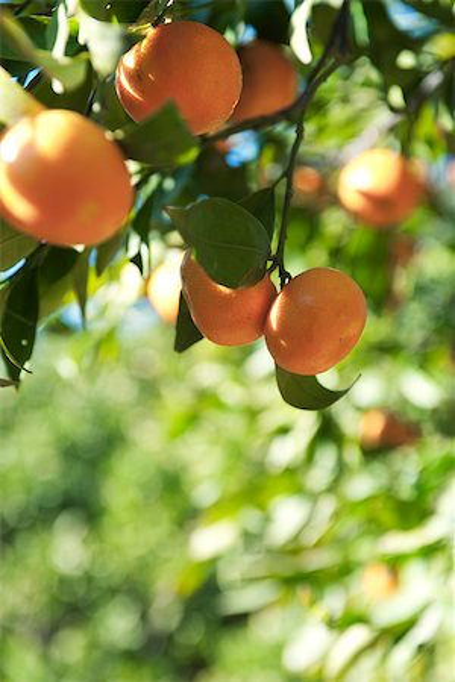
Before I do anything, I need to know how wide the orange at <181, 75> is. Give it in inches. Digits only. Answer: 2.6
In person, which is bigger, the orange fruit cluster at <281, 315> or the green leaf at <225, 240>? Answer: orange fruit cluster
How wide is the green leaf at <225, 240> from the gripper's point of view in inches? Digits only. Answer: 1.7
Let me check the distance from the orange at <181, 75> to the green leaf at <225, 240>. Give it in inches. Digits only. Answer: 4.4
